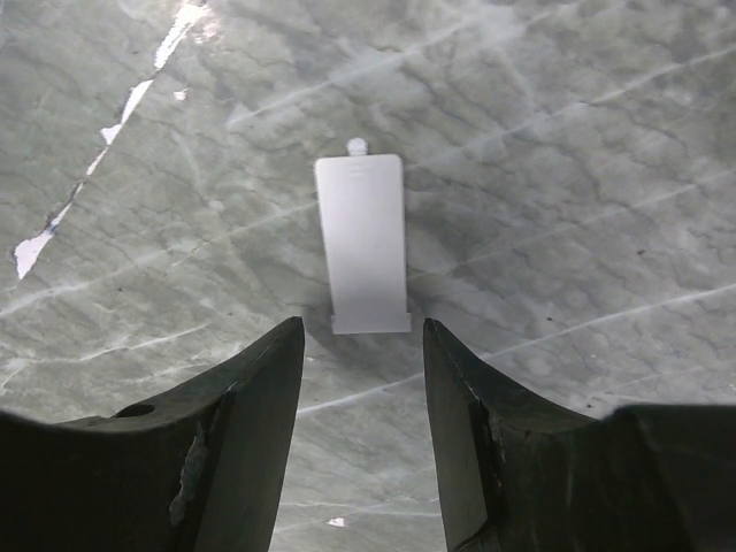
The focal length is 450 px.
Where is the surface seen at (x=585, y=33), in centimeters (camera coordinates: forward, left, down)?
(10.8, -5.1, -5.8)

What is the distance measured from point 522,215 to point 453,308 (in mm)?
39

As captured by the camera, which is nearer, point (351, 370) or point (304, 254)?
point (304, 254)

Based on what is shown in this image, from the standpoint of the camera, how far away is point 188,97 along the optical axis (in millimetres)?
119

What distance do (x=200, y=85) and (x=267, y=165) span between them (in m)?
0.026

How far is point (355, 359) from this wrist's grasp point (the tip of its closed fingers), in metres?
0.022

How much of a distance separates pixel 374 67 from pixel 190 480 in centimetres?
9.9

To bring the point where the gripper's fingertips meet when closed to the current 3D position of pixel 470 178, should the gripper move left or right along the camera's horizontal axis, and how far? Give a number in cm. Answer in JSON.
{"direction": "right", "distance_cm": 3.2}

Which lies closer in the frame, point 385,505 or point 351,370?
point 351,370

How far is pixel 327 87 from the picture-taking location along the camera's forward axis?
11.7 centimetres

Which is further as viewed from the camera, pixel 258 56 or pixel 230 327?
pixel 230 327

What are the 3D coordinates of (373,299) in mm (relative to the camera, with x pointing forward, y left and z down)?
(151, 1, 8)

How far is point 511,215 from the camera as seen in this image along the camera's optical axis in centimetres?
13.4

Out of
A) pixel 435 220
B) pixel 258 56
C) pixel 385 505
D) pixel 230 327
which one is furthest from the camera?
pixel 385 505

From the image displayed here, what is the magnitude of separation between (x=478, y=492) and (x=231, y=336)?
0.118 meters

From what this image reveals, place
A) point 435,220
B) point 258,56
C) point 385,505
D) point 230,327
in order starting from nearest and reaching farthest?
point 258,56, point 435,220, point 230,327, point 385,505

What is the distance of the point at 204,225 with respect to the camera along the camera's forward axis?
0.139m

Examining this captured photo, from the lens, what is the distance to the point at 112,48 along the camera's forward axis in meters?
0.113

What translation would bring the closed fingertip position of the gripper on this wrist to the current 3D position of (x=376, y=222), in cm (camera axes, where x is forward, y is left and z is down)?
(-1.3, -0.5, -3.4)

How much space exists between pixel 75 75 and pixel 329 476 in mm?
178

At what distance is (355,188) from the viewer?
131 mm

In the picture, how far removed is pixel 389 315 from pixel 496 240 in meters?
0.044

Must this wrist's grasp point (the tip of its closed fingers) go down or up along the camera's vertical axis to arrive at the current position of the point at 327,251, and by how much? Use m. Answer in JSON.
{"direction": "up", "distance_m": 0.026}

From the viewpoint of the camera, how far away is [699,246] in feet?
0.451

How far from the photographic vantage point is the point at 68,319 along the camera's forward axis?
0.528 feet

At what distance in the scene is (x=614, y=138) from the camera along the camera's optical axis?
12.1cm

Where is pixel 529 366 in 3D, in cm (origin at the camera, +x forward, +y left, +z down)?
(16.6, -5.6, 3.4)
